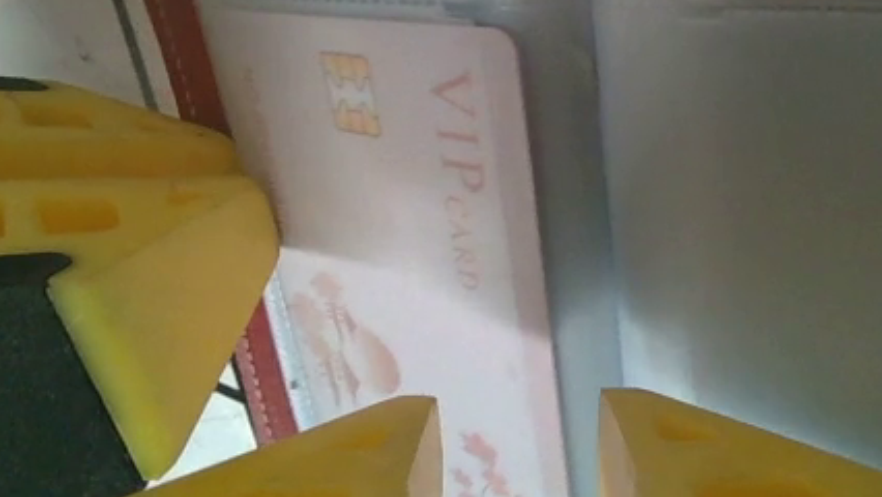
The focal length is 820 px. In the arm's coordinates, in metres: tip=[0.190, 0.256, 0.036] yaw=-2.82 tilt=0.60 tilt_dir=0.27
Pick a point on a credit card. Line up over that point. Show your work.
Credit card: pixel (429, 230)
Spot straight below the gripper: (584, 359)
Gap right in the image ≈ -0.023 m
Gap up in the image ≈ 0.013 m
Image right, in the arm's axes = (cos(yaw), sin(yaw)) = (cos(-2.82), sin(-2.82)) = (-0.949, -0.316)
Image up, in the arm's axes = (-sin(yaw), cos(yaw)) = (0.316, -0.949)
Move = gap right × image right + gap up × image up = -0.023 × (-0.949, -0.316) + 0.013 × (0.316, -0.949) = (0.026, -0.005) m
Goal = tip + move = (0.190, 0.256) + (0.026, -0.005) = (0.216, 0.251) m
Length of the move = √(0.026² + (-0.005)²) = 0.026 m
Lined up before moving (within 0.02 m)? 0.026 ≥ 0.02, so no
